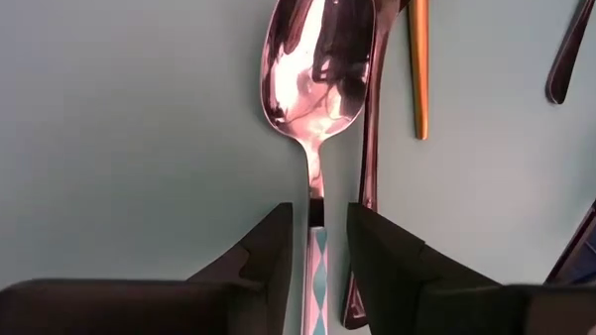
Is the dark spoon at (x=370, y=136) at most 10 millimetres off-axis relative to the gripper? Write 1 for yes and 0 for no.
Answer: 0
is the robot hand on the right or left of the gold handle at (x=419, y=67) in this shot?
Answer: Left.
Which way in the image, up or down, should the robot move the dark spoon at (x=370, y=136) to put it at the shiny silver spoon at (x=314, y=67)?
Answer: Up.
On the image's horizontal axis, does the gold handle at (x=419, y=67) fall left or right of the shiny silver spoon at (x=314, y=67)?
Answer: Right.
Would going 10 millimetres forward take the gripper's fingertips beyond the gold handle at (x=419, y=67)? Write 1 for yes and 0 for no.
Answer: 0
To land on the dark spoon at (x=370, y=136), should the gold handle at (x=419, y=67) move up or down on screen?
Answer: Down.
